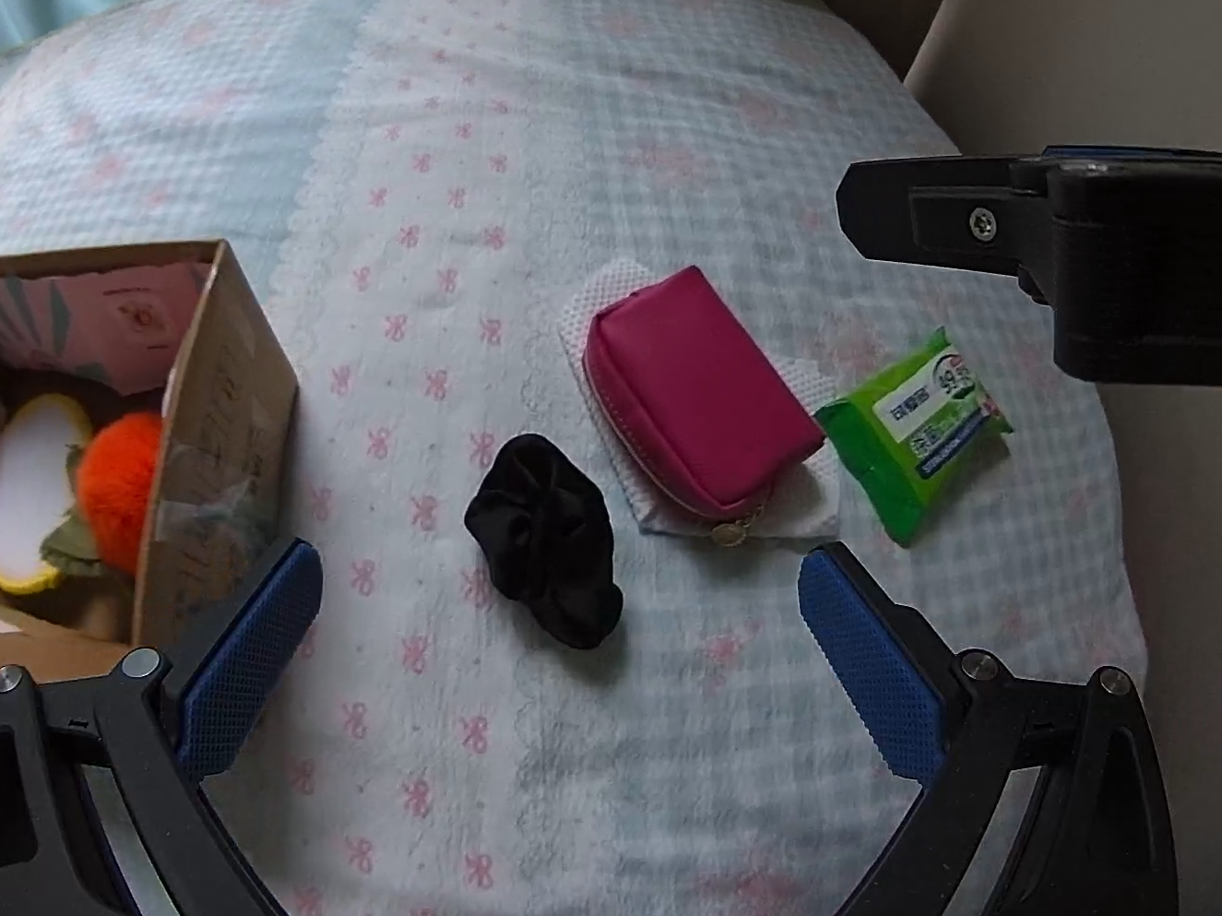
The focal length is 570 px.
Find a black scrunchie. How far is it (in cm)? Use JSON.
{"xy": [539, 518], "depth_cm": 19.6}
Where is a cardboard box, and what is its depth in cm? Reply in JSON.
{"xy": [231, 389], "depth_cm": 18.2}
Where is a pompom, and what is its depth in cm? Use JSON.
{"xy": [113, 477], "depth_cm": 16.7}
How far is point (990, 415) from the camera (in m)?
0.241
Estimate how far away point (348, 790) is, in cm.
16.9
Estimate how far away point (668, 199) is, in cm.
32.7
